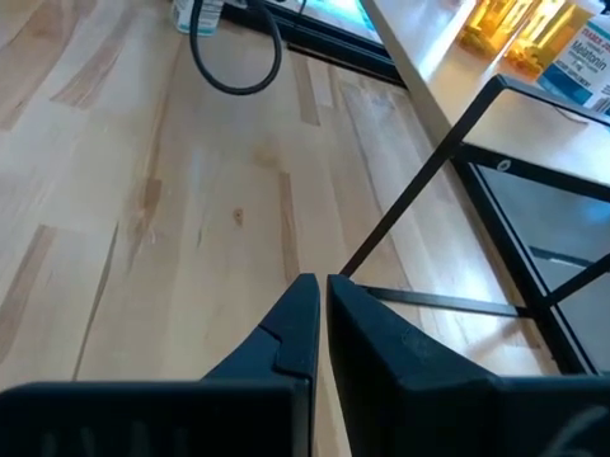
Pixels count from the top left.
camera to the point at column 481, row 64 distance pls Roughly 33.0 cm
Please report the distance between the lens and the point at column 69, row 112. Roughly 32.5 cm
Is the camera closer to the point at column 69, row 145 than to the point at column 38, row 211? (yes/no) No
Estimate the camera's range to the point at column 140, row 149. Roughly 33.0 cm
